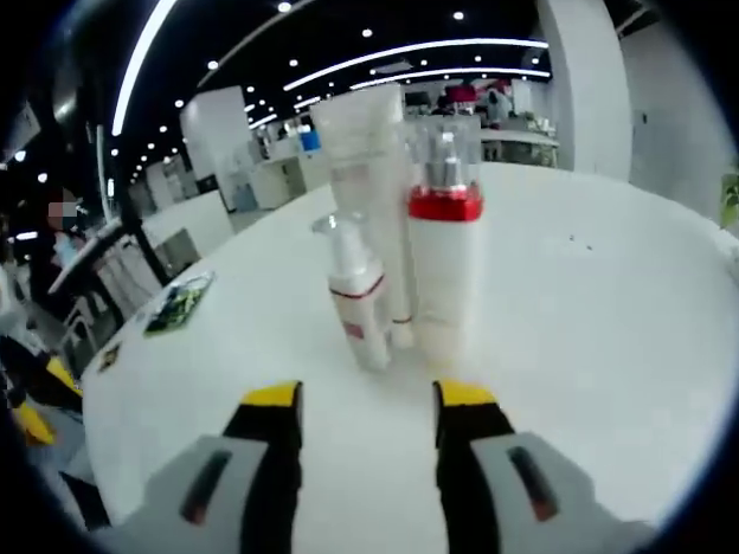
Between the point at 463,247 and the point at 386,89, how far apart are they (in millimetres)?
91

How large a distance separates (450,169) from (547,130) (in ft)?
16.823

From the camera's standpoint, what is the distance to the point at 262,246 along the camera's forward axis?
442 mm

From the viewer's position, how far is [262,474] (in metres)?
0.046

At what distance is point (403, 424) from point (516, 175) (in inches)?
26.83

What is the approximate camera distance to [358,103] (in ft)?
0.355

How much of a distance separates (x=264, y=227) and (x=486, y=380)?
542mm

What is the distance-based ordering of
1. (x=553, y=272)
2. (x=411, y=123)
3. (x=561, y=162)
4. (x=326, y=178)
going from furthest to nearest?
(x=326, y=178) > (x=561, y=162) > (x=553, y=272) > (x=411, y=123)

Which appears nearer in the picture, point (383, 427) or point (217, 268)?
point (383, 427)

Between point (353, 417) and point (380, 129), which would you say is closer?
point (380, 129)

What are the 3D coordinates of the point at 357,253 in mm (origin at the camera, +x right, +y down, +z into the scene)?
(-7, -12, 133)

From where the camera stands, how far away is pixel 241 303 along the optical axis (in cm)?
29.7

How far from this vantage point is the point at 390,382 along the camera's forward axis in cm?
17.4

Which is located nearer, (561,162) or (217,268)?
(217,268)

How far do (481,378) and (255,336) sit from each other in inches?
8.70

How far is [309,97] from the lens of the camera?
4.519 metres

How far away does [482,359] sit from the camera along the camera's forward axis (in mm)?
172

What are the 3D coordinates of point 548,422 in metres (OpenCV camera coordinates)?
(0.121, 0.099, 0.113)

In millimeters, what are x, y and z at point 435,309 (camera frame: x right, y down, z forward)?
(40, 20, 147)

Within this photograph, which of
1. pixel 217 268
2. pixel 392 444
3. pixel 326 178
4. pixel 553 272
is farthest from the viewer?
pixel 326 178

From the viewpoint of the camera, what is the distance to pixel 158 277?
0.585 meters

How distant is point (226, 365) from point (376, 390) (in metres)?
0.156

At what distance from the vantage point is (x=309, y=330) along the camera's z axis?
237 millimetres
